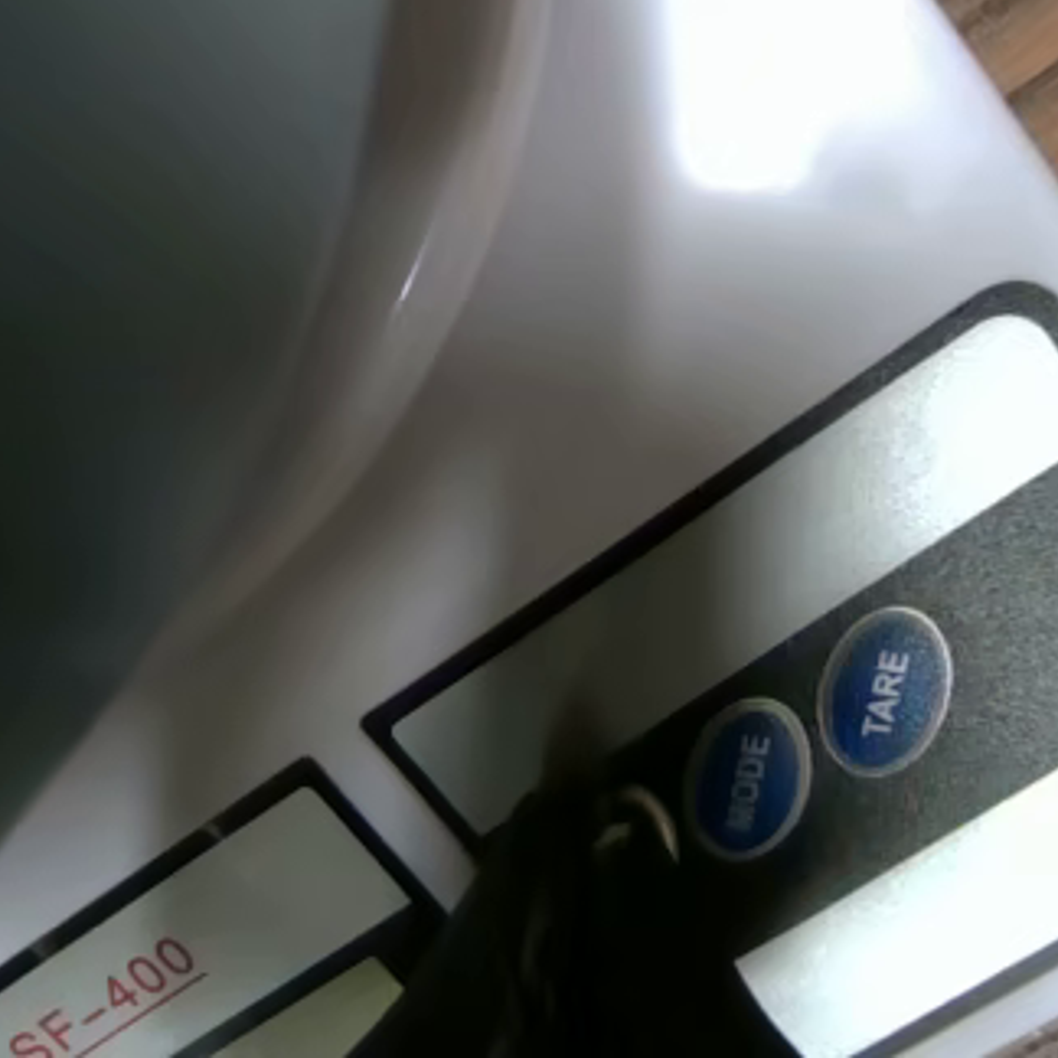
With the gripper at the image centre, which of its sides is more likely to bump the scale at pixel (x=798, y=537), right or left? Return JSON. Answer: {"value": "right"}
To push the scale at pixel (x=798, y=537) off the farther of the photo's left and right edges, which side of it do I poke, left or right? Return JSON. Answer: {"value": "right"}
